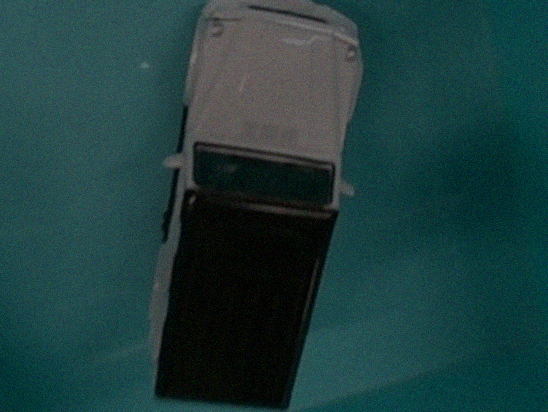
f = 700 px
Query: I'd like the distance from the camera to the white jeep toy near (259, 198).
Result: Approximately 19.4cm.
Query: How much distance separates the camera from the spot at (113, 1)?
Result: Approximately 21.7cm.
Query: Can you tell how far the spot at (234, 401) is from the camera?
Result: Approximately 21.9cm.
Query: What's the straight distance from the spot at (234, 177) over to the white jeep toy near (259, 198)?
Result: Approximately 0.9cm.
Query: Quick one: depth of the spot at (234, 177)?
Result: Approximately 19.5cm.
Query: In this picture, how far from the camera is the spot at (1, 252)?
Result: Approximately 24.9cm.
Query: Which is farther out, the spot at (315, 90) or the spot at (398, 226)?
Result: The spot at (398, 226).
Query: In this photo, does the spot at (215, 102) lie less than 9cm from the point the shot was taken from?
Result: No.
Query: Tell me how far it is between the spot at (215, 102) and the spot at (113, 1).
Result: Approximately 5.1cm.
